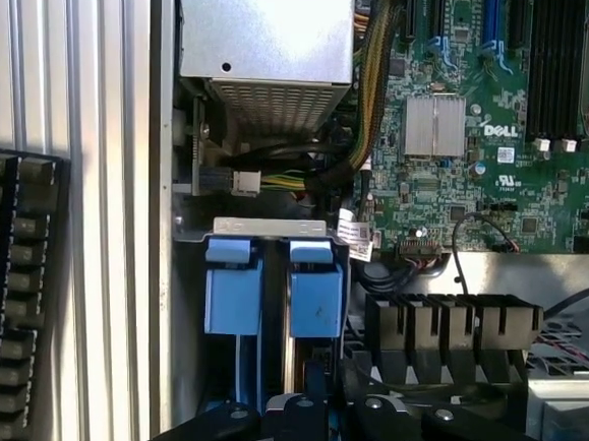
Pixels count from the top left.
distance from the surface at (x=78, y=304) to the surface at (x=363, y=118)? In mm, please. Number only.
258

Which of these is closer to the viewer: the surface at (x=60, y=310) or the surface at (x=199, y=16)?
surface at (x=199, y=16)

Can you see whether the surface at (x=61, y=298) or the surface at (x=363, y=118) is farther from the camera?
surface at (x=61, y=298)

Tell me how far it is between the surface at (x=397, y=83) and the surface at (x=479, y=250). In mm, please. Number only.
140

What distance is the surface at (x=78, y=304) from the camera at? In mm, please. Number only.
313

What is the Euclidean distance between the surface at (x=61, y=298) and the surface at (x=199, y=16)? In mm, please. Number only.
260

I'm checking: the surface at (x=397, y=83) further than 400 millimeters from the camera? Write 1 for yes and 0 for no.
0

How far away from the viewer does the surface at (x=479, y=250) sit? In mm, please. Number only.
302

